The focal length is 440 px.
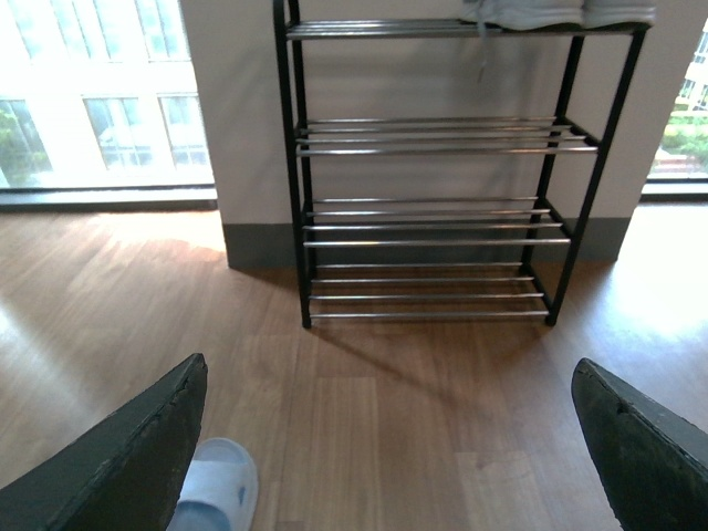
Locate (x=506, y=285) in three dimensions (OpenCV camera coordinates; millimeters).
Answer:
(347, 35, 1007)

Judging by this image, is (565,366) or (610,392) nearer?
(610,392)

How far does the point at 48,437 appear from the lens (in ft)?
2.17

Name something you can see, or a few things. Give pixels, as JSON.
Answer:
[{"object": "shoe rack", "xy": [426, 165]}]

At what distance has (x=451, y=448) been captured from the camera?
0.65 meters

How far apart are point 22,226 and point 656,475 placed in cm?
155.9

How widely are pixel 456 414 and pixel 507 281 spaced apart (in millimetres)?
426

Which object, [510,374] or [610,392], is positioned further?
[510,374]

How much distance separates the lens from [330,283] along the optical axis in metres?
1.01

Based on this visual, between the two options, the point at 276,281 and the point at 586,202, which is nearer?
the point at 586,202

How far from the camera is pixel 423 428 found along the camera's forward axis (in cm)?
67.6

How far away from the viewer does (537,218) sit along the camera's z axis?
1017 mm

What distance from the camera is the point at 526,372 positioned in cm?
77.2

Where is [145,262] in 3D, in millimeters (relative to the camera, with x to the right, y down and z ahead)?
(-517, -20, 1087)

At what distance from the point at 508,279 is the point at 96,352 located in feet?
2.84

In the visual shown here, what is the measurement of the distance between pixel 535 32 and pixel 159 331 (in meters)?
0.81

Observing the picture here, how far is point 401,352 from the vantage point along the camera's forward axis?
817 millimetres

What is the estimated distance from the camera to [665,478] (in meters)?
0.07
